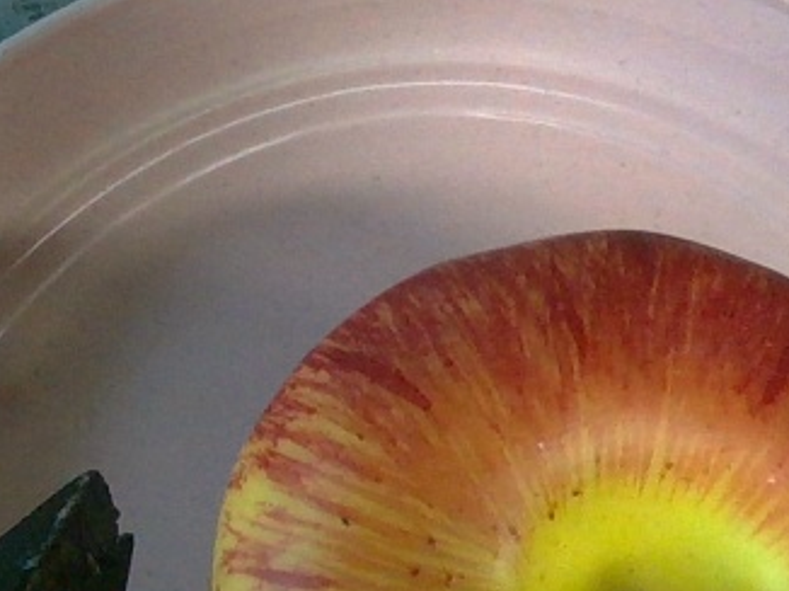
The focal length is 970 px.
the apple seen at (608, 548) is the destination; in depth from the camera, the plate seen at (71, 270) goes closer
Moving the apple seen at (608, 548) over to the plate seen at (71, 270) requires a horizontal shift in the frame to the left.
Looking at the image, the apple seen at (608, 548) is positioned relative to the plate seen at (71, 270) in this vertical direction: down.
